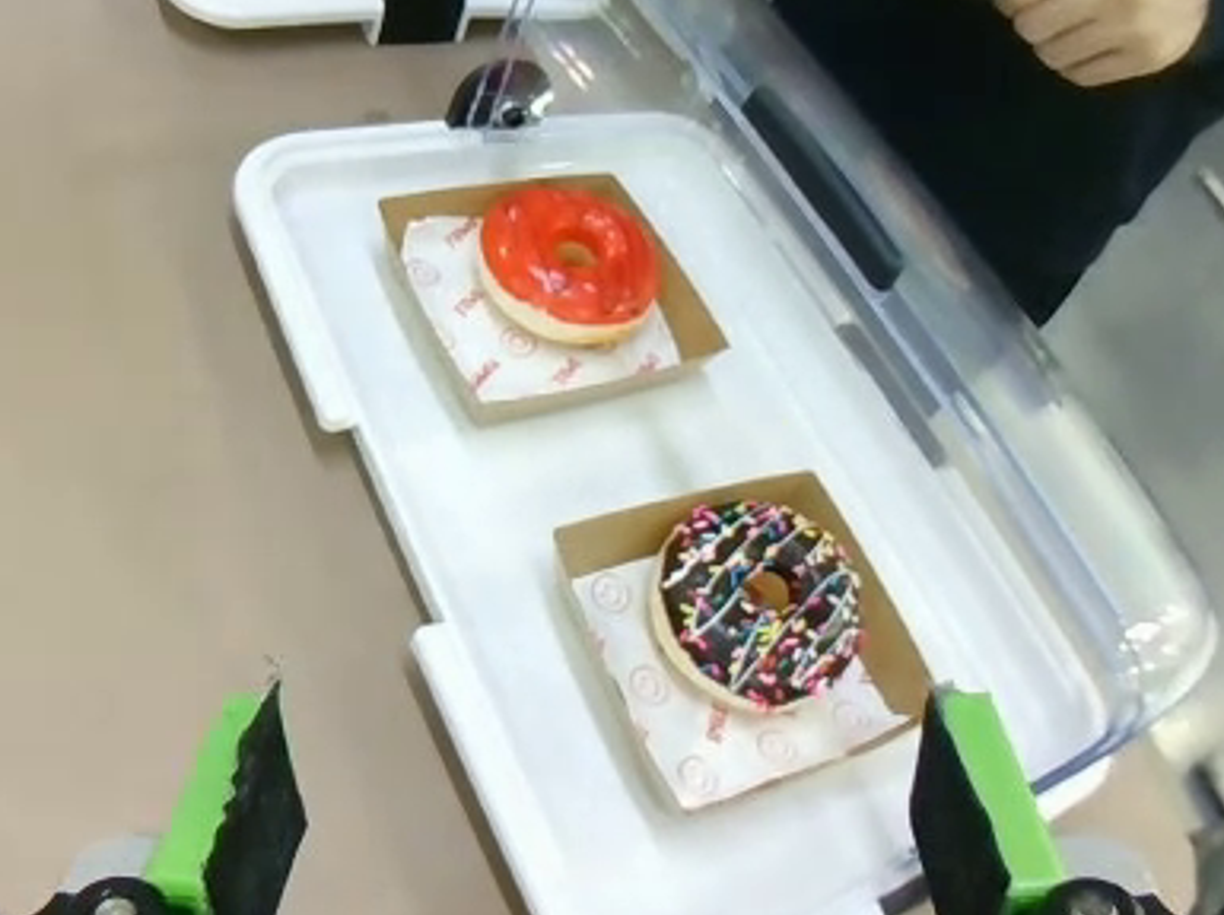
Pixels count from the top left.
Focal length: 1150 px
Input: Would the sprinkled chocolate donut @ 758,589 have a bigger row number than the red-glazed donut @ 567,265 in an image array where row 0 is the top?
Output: yes
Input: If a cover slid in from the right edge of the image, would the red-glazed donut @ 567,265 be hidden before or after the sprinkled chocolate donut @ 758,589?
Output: after
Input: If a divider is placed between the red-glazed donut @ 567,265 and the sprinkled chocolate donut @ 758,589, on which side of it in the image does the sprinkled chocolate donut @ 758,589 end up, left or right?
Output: right
